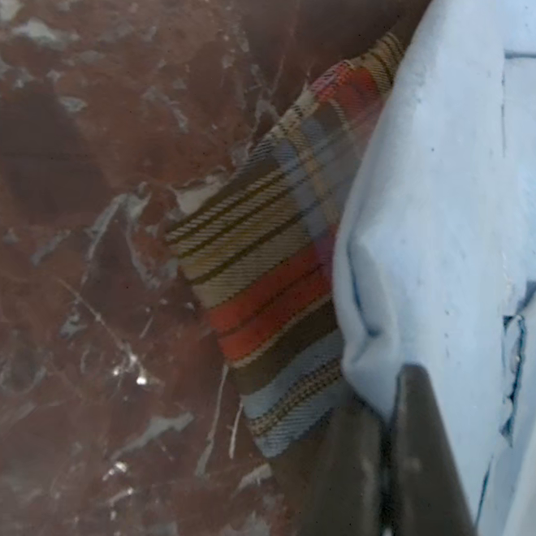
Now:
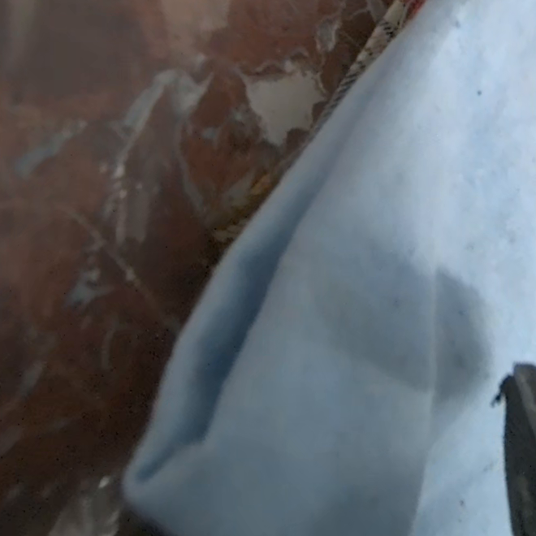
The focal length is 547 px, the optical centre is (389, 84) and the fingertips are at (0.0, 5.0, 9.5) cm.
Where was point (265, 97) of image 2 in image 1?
[191, 202]
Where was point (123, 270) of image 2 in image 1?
[94, 315]
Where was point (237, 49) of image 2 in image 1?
[169, 174]
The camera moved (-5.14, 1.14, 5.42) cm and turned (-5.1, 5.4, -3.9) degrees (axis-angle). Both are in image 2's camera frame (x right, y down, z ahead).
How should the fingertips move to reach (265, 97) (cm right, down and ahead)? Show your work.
Match in image 1: (191, 202)
Lens distortion: small
Corrected for the turn = (191, 202) rotated by (5.1, -5.4, 3.9) degrees = (128, 140)
Disparity in x = 128 - 265 = -137 px
Pixels from centre = 128 - 389 = -261 px
Depth = (focal length * move right - pixels from centre * move ahead) / disparity = (547 * (-5.14) - (-261) * 5.42) / (-137) = (-2811.58 - (-1414.62)) / (-137) = -1396.96 / (-137) = 10.2 cm
Right of the camera = (x - centre x) * depth / focal length = (265 - 389) * 10.2 / 547 = -2.3 cm
Down from the camera = (y - centre y) * depth / focal length = (97 - 84) * 10.2 / 547 = 0.2 cm
From the fingertips = (right, down, depth) - fingertips = (-2.3, 0.2, 10.2) - (0.0, 5.0, 9.5) = (-2.3, -4.8, 0.7) cm
Between the fingers? no
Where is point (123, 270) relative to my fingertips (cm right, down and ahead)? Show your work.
Match in image 1: (94, 315)
Lens distortion: small
Corrected for the turn = (94, 315) rotated by (5.1, -5.4, 3.9) degrees = (21, 249)
Disparity in x = 21 - 123 = -102 px
Pixels from centre = 21 - 389 = -368 px
Depth = (focal length * move right - pixels from centre * move ahead) / disparity = (547 * (-5.14) - (-368) * 5.42) / (-102) = (-2811.58 - (-1994.56)) / (-102) = -817.02 / (-102) = 8.0 cm
Right of the camera = (x - centre x) * depth / focal length = (123 - 389) * 8.0 / 547 = -3.9 cm
Down from the camera = (y - centre y) * depth / focal length = (270 - 84) * 8.0 / 547 = 2.7 cm
From the fingertips = (right, down, depth) - fingertips = (-3.9, 2.7, 8.0) - (0.0, 5.0, 9.5) = (-3.9, -2.3, -1.5) cm
Between the fingers? no
